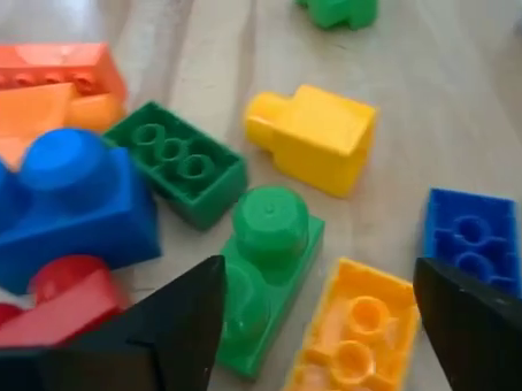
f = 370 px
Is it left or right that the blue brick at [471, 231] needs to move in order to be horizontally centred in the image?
left
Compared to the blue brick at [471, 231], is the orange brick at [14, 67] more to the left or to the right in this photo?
left
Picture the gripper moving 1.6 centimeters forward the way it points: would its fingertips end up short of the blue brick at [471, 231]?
yes
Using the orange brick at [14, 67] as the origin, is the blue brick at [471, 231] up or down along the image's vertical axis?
down
